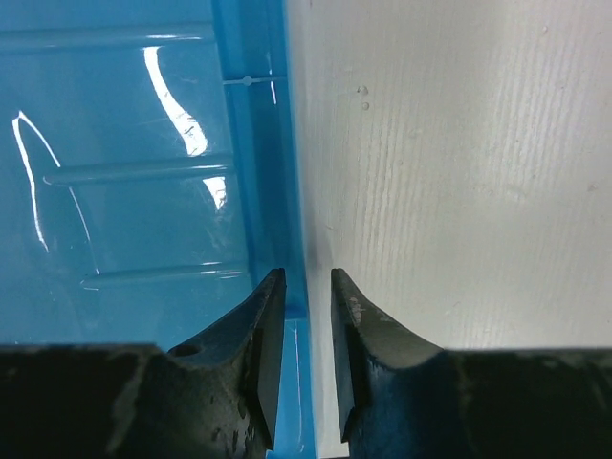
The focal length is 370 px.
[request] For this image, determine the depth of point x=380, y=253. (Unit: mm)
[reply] Approx. 157 mm
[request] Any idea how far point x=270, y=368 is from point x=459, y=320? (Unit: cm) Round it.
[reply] Approx. 11 cm
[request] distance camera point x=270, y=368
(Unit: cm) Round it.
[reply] Approx. 11 cm
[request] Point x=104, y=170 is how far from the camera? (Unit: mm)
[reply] Approx. 131 mm
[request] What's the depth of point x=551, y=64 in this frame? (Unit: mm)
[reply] Approx. 133 mm
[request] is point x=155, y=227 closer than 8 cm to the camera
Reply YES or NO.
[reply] NO
